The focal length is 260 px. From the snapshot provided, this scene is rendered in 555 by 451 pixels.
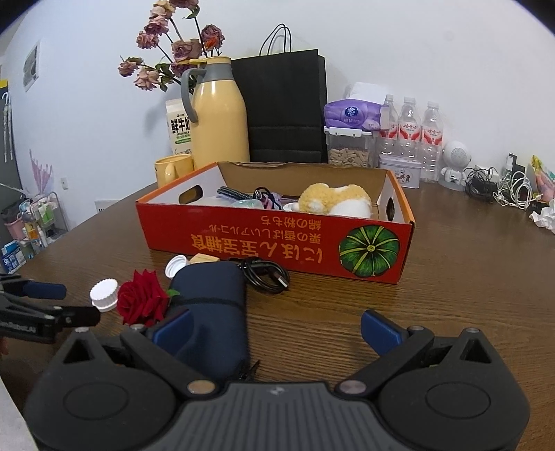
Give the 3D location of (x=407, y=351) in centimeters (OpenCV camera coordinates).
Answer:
(4.1, 3.2, 7.0)

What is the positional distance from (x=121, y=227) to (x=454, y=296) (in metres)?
0.525

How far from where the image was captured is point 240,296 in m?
0.217

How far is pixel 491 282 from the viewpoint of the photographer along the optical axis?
0.774ft

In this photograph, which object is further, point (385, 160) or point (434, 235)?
point (385, 160)

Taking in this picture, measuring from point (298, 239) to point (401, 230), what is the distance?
0.329ft

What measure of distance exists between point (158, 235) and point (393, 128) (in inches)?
23.31

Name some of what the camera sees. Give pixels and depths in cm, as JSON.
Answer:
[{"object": "navy pouch", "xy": [212, 305], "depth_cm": 19.5}]

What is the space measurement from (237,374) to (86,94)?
4.699 ft

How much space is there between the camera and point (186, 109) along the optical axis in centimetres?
46.9

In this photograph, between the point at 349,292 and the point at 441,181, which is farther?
the point at 441,181

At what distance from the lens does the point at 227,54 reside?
0.620 m

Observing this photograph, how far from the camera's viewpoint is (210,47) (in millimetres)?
433

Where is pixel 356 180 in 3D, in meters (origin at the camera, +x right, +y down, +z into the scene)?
(0.134, -0.120, 0.419)

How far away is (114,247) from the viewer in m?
0.350

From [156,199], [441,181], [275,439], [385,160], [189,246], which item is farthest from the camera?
[441,181]

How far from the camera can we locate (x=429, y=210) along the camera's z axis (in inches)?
16.87

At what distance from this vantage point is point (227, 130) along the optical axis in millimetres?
520
